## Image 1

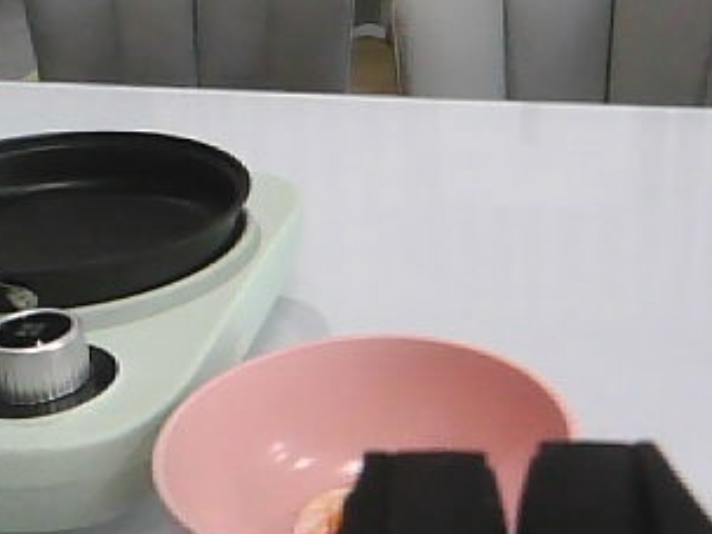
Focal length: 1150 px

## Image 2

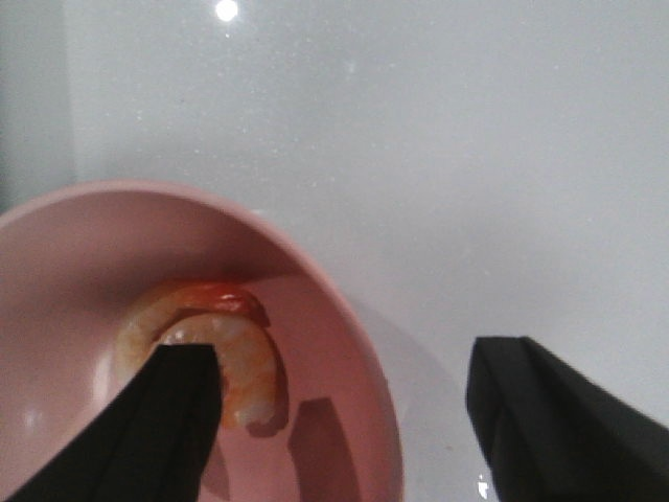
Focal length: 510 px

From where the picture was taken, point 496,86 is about 169 millimeters away.
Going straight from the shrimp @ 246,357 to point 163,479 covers 81 millimeters.
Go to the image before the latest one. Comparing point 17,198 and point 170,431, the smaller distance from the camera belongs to point 170,431.
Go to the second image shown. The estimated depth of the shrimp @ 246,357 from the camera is 161 millimeters.
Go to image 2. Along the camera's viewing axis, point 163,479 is 79 millimeters out.
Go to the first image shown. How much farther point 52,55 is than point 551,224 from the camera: 1055 millimeters.
